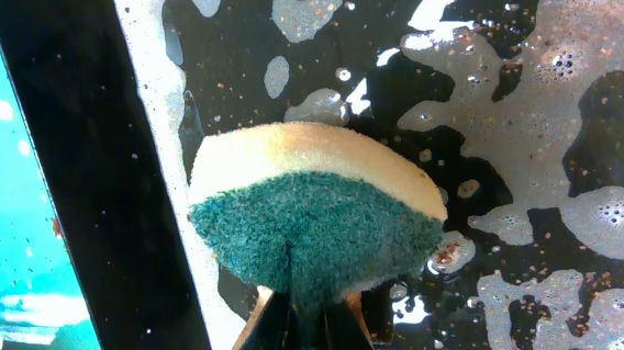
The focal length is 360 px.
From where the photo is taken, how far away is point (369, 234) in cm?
8.3

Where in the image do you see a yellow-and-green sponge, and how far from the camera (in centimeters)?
(314, 212), 8.1 centimeters

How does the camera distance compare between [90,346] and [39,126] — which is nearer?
[39,126]

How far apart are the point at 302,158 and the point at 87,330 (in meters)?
0.151

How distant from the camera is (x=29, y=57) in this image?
0.311 feet

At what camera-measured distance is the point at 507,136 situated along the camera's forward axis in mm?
100

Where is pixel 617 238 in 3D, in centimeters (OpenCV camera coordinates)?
(8.4, 1.8, 9.9)

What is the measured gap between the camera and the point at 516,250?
0.350 ft

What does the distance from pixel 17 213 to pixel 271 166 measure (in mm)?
145

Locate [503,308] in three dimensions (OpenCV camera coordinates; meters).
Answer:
(0.060, 0.042, 0.112)

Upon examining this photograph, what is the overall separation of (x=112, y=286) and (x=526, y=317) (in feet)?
0.421

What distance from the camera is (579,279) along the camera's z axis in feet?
0.341

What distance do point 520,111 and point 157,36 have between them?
0.116 m

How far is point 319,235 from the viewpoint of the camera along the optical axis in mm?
82

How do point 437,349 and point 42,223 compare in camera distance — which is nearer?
point 437,349

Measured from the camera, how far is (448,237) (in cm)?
11.1

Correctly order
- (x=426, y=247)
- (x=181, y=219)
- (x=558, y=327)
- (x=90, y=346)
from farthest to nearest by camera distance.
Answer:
(x=90, y=346) → (x=181, y=219) → (x=558, y=327) → (x=426, y=247)

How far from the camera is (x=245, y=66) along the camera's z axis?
11.5cm
